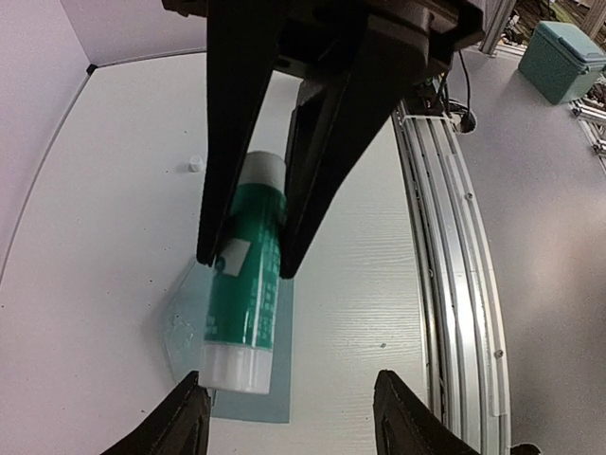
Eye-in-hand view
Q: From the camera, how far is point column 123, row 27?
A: 61.5 centimeters
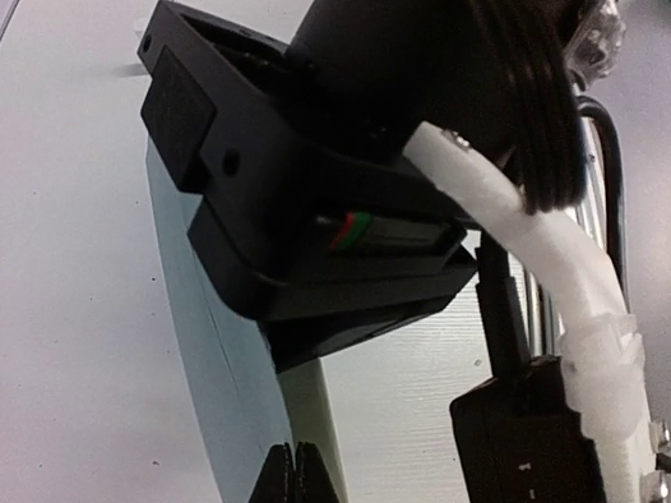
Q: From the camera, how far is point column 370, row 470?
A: 36.7 centimeters
